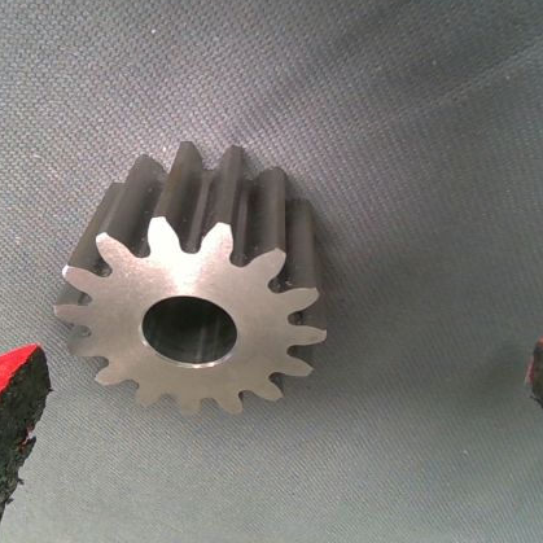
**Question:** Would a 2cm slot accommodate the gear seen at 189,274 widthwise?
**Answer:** nope

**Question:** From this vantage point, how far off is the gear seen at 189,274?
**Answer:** 3in

